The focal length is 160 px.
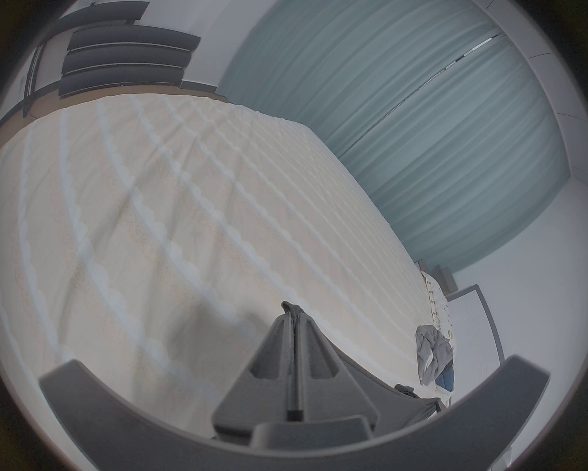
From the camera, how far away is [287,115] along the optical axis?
1.299 m

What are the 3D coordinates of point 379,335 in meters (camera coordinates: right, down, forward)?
(0.202, 0.233, 0.308)

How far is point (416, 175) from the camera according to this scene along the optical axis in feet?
3.561

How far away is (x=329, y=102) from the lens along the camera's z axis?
3.602ft

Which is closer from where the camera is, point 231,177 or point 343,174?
point 231,177

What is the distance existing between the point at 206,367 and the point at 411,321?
0.695m

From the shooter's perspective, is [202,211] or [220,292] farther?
[202,211]

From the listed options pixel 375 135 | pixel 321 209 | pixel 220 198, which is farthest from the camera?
pixel 375 135

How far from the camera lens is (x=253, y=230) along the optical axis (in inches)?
9.23

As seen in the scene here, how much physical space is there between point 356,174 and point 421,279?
102.9 centimetres

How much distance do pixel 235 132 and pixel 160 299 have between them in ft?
1.308

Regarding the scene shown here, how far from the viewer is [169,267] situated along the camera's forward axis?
13.5 cm

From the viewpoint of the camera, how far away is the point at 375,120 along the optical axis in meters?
1.028

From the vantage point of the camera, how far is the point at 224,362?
12.4 centimetres

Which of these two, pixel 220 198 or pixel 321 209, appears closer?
pixel 220 198

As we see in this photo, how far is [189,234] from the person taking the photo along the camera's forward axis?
0.167m

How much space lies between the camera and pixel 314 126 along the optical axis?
1.246 meters

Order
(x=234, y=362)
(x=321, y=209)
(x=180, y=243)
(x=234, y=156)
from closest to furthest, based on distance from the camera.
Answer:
(x=234, y=362)
(x=180, y=243)
(x=234, y=156)
(x=321, y=209)

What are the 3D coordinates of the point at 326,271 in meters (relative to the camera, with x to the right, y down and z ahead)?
(0.063, 0.068, 0.297)

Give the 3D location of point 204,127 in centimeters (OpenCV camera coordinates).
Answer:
(-19.4, -23.6, 27.6)

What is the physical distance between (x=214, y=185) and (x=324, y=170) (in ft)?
1.710

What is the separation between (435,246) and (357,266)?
1.556 metres

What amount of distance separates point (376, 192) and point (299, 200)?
121.4 centimetres
